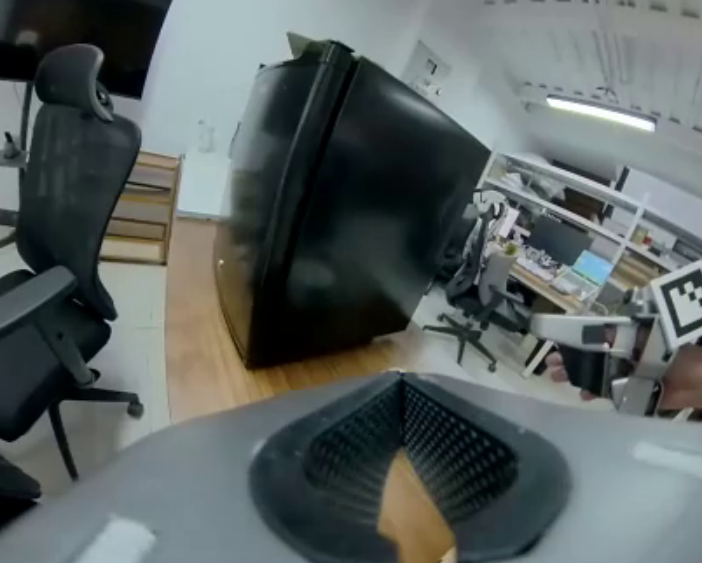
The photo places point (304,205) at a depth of 0.31 m.
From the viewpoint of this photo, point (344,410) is 0.09 m away.
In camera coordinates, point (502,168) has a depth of 3.10 m.
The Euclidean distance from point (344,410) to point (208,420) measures 0.04 m.
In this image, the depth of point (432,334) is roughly 2.04 m.
